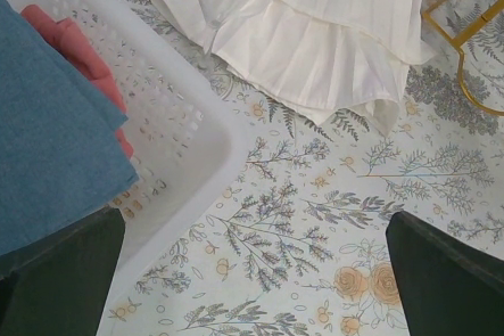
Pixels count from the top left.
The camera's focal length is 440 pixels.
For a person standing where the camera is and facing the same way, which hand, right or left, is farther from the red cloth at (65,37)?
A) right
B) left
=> A) right
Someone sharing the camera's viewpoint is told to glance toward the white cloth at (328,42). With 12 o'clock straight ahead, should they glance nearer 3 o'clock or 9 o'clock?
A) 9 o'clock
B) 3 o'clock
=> B) 3 o'clock
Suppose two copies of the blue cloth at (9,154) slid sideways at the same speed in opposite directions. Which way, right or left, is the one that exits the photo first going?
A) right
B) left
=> B) left
